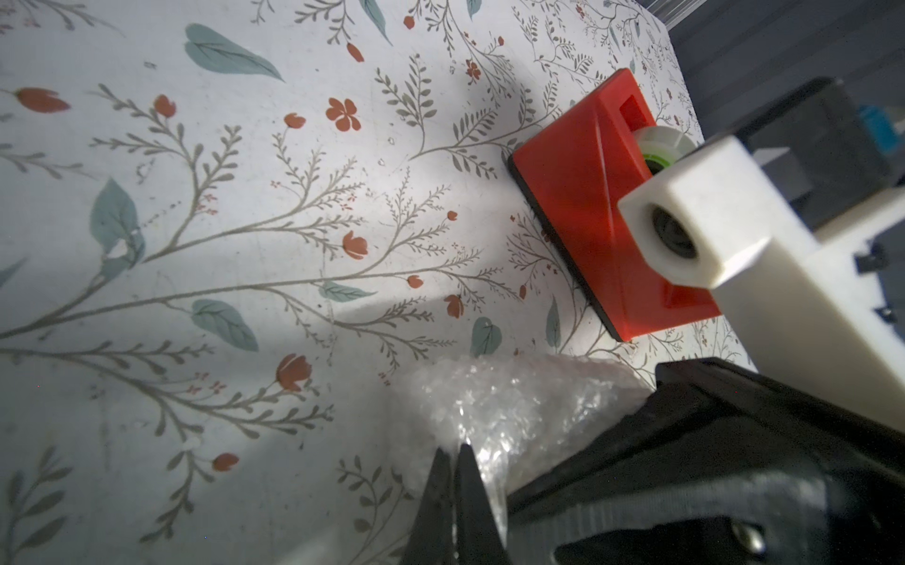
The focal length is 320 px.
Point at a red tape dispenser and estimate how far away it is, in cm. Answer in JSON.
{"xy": [580, 165], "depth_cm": 18.0}
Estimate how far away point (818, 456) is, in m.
0.074
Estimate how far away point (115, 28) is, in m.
0.107
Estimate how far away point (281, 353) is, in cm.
11.4
